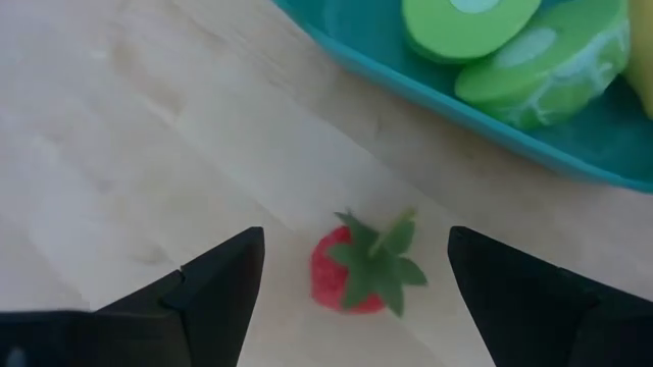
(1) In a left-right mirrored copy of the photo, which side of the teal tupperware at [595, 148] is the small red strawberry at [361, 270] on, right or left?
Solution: right
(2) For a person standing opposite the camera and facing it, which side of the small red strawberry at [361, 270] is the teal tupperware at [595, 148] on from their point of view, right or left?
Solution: left
